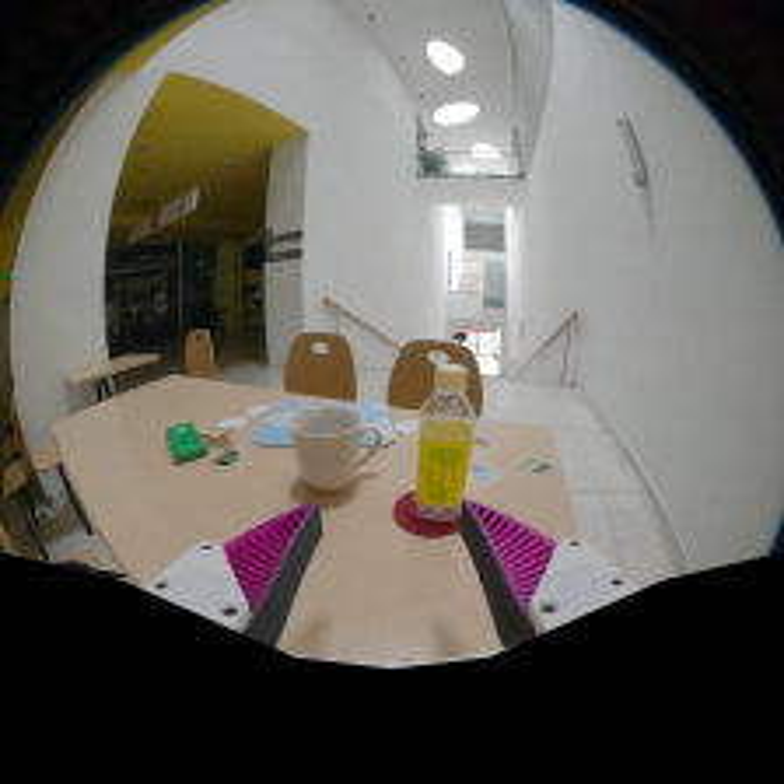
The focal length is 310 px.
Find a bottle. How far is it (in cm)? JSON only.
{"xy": [446, 418], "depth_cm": 28.9}
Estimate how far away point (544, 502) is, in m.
0.355
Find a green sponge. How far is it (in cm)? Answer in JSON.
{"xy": [187, 446], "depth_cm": 43.4}
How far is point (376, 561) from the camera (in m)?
0.275
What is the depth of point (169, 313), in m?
6.647
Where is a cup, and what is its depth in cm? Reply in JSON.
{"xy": [323, 439], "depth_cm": 33.6}
